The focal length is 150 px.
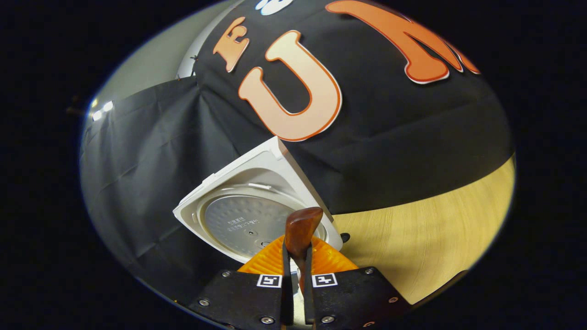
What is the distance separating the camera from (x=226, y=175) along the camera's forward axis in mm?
126

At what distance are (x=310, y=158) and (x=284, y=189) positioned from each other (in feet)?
0.972

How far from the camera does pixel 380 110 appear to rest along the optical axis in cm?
23.4

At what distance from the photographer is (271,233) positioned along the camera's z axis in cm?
16.4

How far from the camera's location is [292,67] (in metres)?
0.265

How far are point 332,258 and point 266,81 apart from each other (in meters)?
0.438

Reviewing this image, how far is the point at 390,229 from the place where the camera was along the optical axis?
0.344 m

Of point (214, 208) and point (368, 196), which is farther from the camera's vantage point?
point (368, 196)

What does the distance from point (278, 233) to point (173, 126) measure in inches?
30.82

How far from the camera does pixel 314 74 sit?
254 mm

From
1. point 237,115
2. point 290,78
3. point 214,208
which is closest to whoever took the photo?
point 214,208

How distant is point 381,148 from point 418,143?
0.091 meters

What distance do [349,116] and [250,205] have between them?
27.1 cm

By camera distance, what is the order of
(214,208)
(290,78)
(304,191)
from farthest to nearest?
(290,78)
(214,208)
(304,191)

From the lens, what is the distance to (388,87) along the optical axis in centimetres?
19.4

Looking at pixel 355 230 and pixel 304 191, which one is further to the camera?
pixel 355 230

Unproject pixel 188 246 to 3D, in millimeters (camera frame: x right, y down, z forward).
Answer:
(-523, 436, 482)

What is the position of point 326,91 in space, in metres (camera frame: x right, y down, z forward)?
(0.067, -0.186, 0.269)

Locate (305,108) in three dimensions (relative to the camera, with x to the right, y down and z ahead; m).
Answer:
(0.026, -0.164, 0.324)

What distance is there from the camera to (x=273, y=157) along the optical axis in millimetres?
115

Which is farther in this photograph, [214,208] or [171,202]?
[171,202]

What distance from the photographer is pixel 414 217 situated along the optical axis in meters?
0.317

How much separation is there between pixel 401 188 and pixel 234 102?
0.640 metres
